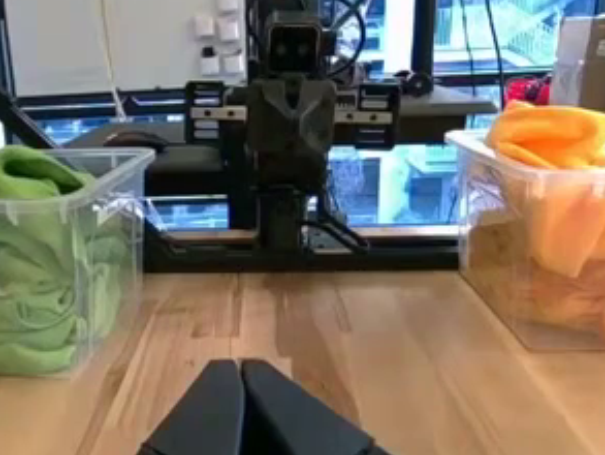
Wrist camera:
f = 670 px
Compute the norm of the vector from the point at (38,54) to the point at (577,94). Report lengths in m.

About 2.51 meters.

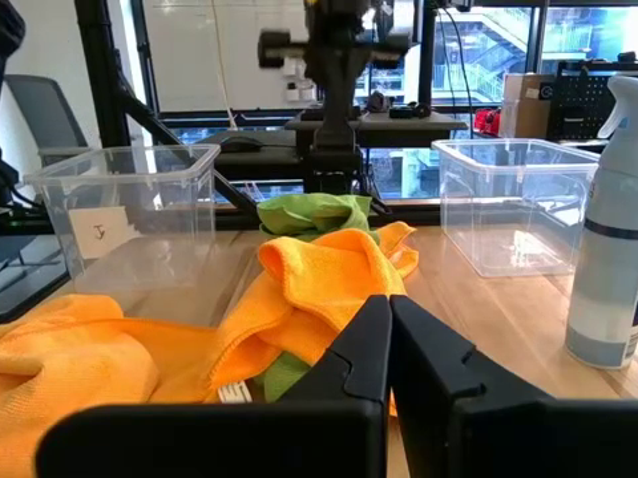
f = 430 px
Compute the norm of the vector from the point at (436,130) to the point at (271,373). Report lengths in m.

About 0.90 meters.

